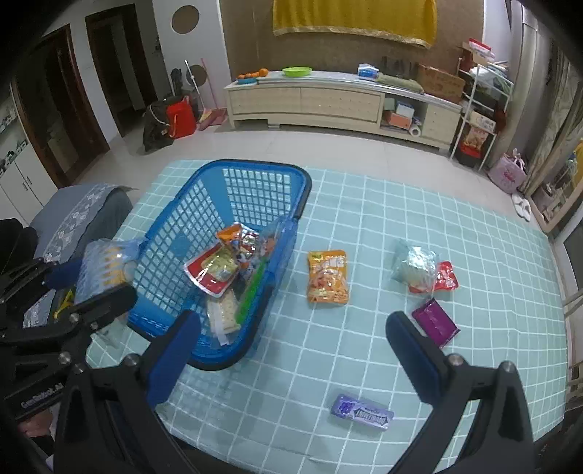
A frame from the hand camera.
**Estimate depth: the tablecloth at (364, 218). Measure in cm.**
The camera is 39.6 cm from the tablecloth at (364, 218).

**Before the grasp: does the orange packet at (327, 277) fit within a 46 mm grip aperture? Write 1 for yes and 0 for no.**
0

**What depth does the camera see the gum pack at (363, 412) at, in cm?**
It's 20.5 cm away.

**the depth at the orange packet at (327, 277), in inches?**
I'd estimate 12.8 in.

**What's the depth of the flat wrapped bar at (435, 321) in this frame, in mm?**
The camera is 272 mm from the flat wrapped bar at (435, 321).

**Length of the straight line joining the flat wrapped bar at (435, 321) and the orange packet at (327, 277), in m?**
They're about 0.185 m apart.

